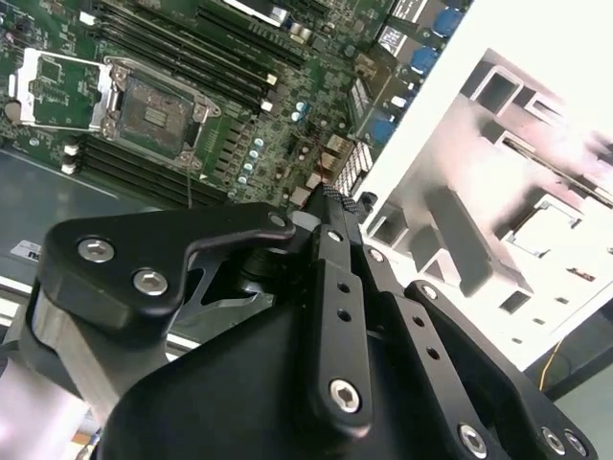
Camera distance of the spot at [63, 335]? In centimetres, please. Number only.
7.3
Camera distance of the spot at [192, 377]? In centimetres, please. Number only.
6.3
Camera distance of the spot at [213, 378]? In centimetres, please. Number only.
6.5
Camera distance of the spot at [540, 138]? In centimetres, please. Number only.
34.8
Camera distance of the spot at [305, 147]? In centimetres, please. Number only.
33.6
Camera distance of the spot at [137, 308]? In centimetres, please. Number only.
6.7
